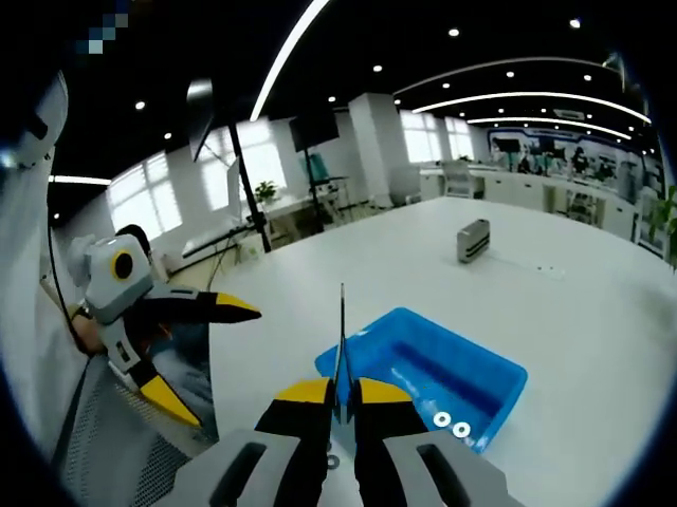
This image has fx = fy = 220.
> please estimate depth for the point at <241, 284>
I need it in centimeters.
53.7 centimeters.
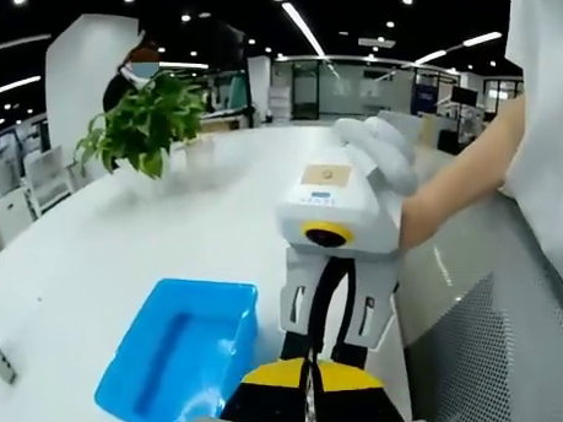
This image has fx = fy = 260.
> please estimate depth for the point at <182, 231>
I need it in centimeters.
48.3 centimeters.
